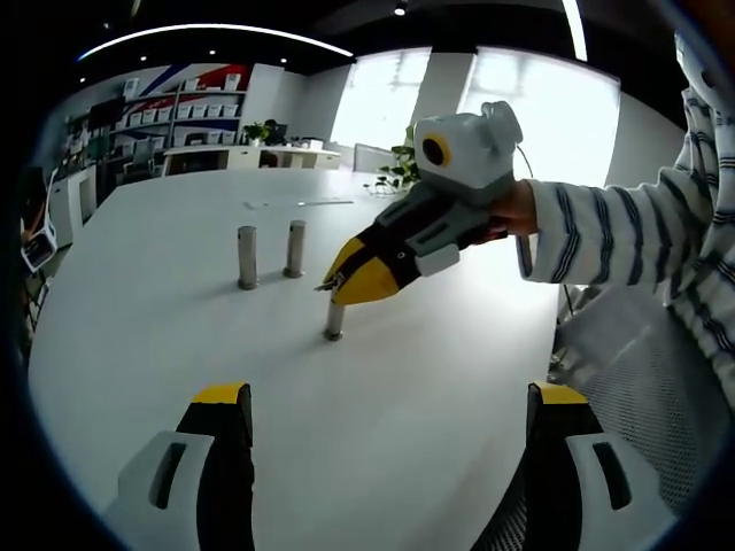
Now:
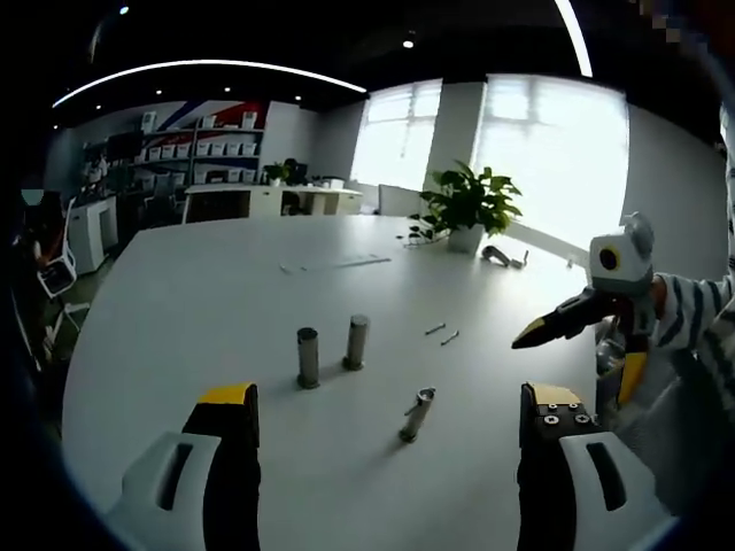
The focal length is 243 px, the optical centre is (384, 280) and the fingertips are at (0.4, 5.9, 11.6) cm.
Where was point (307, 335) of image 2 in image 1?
[245, 233]
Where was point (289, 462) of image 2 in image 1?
[213, 349]
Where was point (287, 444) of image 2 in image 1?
[215, 335]
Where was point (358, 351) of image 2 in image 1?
[297, 258]
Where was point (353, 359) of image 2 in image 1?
[292, 267]
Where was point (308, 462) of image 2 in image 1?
[229, 349]
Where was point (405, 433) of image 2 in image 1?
[329, 331]
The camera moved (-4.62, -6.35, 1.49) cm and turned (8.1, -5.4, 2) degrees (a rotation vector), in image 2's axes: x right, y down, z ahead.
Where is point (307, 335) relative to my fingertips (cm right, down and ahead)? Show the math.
Match in image 1: (245, 233)
Lens distortion: too large to triangulate
Depth by eye ~ 20.7 cm
Right of the camera ~ -7.0 cm
Down from the camera ~ 4.9 cm
From the fingertips = (right, down, depth) - fingertips = (-7.0, 4.9, 20.7) - (0.4, 5.9, 11.6) = (-7.4, -1.0, 9.1) cm
Would closing now pinch that exact spot? no
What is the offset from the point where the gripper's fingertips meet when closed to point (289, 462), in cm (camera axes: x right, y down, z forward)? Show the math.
Match in image 1: (213, 349)
Lens distortion: too large to triangulate
Depth by eye ~ 14.4 cm
Right of the camera ~ -7.7 cm
Down from the camera ~ 14.6 cm
From the fingertips = (right, down, depth) - fingertips = (-7.7, 14.6, 14.4) - (0.4, 5.9, 11.6) = (-8.1, 8.7, 2.8) cm
Would closing now pinch that exact spot? no
